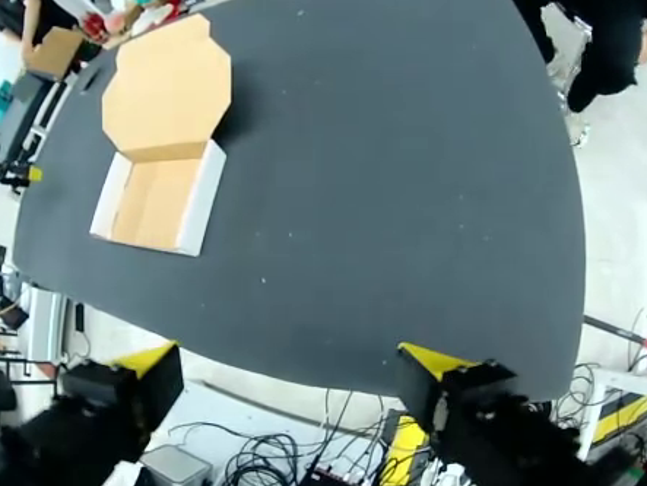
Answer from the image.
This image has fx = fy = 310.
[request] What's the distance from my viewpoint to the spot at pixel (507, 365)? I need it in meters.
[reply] Its depth is about 0.252 m.
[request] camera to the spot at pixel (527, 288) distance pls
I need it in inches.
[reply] It's roughly 10.4 in from the lens.
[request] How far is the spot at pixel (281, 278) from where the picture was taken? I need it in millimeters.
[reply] Estimated at 326 mm.
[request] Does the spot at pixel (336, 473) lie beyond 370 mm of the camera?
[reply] Yes
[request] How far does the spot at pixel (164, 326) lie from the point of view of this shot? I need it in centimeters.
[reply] Roughly 34.5 cm.
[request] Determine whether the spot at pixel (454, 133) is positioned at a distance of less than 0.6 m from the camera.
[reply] Yes
